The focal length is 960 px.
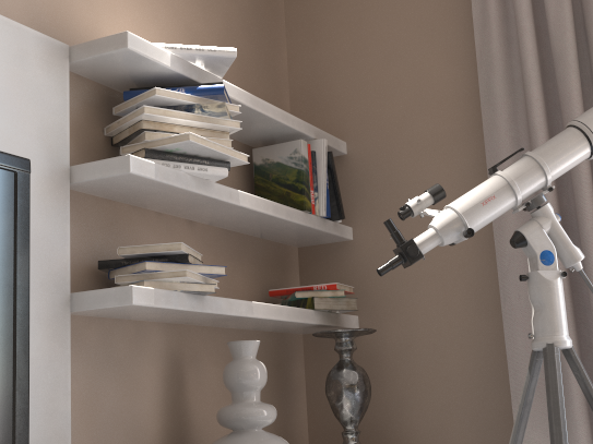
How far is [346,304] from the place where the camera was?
10.7 ft

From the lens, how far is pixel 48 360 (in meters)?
2.30

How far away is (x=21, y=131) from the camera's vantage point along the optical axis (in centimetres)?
232

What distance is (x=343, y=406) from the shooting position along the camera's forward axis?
3.13 meters

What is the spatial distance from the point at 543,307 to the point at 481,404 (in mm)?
896

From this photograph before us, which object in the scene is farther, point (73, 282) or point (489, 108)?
point (489, 108)

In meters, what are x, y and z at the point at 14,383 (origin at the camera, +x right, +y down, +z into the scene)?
(-0.58, 0.33, 2.00)

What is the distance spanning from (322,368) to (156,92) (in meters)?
1.40

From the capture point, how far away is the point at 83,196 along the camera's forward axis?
8.41 feet

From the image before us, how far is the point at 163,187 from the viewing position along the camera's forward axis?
2544mm

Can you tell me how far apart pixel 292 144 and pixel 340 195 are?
0.90ft

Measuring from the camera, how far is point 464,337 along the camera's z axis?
129 inches

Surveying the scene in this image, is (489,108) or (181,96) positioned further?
(489,108)

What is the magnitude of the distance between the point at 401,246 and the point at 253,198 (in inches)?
26.4

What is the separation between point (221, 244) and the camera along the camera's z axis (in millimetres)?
3152

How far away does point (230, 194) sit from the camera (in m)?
2.79

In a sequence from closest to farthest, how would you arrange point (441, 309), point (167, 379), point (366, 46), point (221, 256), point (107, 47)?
point (107, 47), point (167, 379), point (221, 256), point (441, 309), point (366, 46)

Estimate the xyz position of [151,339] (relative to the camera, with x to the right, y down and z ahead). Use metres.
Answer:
(-0.41, 0.33, 2.74)

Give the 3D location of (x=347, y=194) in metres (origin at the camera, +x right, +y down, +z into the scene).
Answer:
(0.19, -0.10, 3.57)

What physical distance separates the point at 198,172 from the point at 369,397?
3.39 feet

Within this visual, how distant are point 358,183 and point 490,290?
64cm

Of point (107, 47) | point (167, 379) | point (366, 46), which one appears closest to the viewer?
point (107, 47)

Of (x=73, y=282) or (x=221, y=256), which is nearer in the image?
(x=73, y=282)
